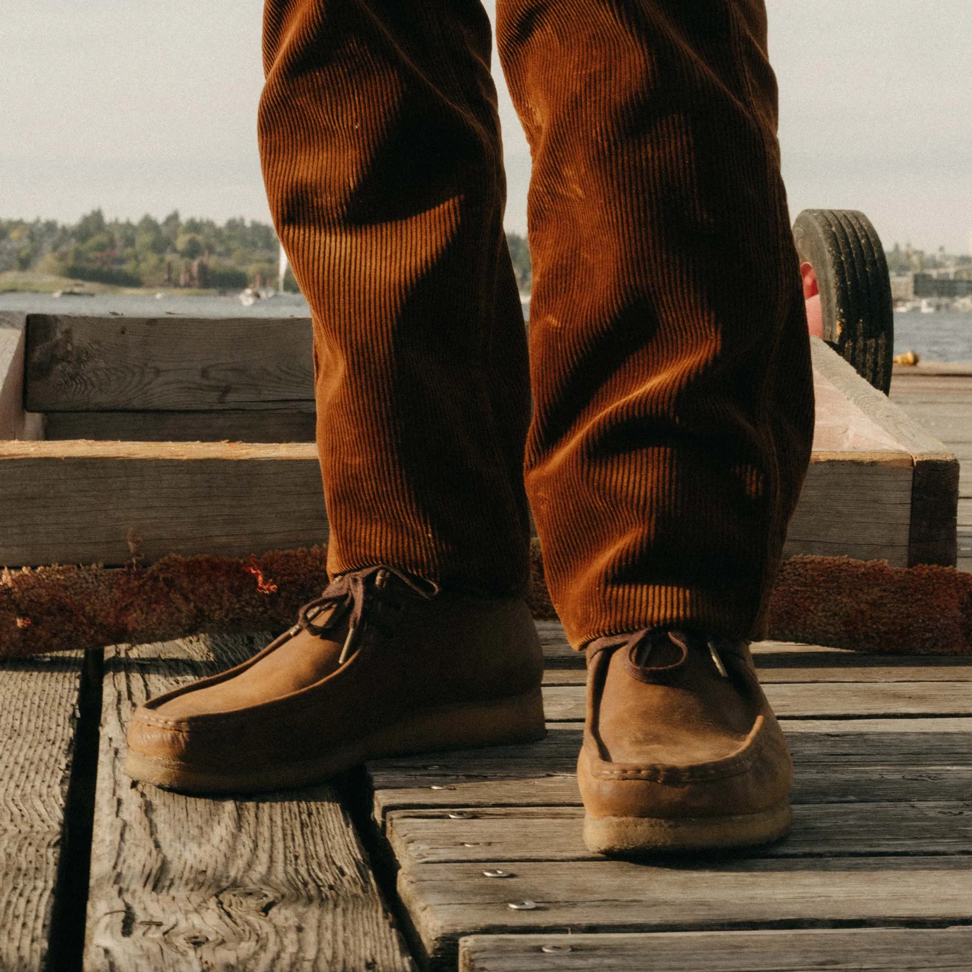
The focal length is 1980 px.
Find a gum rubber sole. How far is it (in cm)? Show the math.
Position in the image: (363, 748)
Endpoints: (133, 778), (541, 714)
Apparent span = sqrt((541 - 133)**2 + (778 - 714)**2) = 413 px
Actual span ~ 25.9 cm
Depth = focal length * actual span / apparent span = 1980 * 25.9 / 413 = 124.2 cm
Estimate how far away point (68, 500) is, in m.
1.448
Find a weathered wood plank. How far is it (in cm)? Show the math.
Position in the image: (167, 362)
Endpoints: (27, 362), (311, 365)
Apparent span = sqrt((311 - 27)**2 + (365 - 362)**2) = 284 px
Actual span ~ 29.5 cm
Depth = focal length * actual span / apparent span = 1980 * 29.5 / 284 = 205.7 cm
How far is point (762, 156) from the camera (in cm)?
115.8
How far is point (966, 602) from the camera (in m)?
1.517
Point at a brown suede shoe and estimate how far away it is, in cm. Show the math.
Position in the image: (350, 689)
Endpoints: (128, 751), (537, 640)
Apparent span = sqrt((537 - 128)**2 + (751 - 640)**2) = 424 px
Actual span ~ 26.3 cm
Depth = focal length * actual span / apparent span = 1980 * 26.3 / 424 = 122.8 cm
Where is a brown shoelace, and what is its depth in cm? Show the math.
Position in the image: (359, 603)
Endpoints: (293, 631), (429, 580)
Apparent span = sqrt((429 - 293)**2 + (631 - 580)**2) = 145 px
Actual span ~ 9.1 cm
Depth = focal length * actual span / apparent span = 1980 * 9.1 / 145 = 124.3 cm
